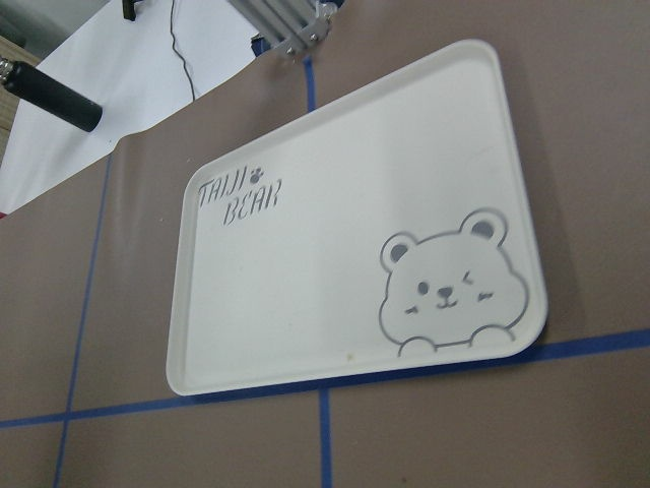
Operator: If I'm looking through this camera, how far away is the spot at pixel column 62, row 440? [cm] Roughly is fine. Answer in JSON.
Robot: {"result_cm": 58}
Operator: Need depth of the spot at pixel column 168, row 42 from the camera. [cm] Roughly is fine. Answer in JSON.
Robot: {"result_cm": 98}
Operator: Determine whether the spot at pixel column 275, row 278 is positioned at a distance of less than 100 cm from the camera. Answer in JSON.
Robot: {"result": true}
Operator: In terms of distance to the camera, which is greater: the spot at pixel column 233, row 192 or the spot at pixel column 561, row 107? Answer in JSON.
Robot: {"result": "spot at pixel column 233, row 192"}
Operator: Let me know the depth of the spot at pixel column 474, row 257. [cm] Roughly is fine. Answer in JSON.
Robot: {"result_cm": 36}
Operator: How far does the camera sit from the spot at pixel column 113, row 380? [cm] Roughly is fine. Answer in JSON.
Robot: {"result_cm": 56}
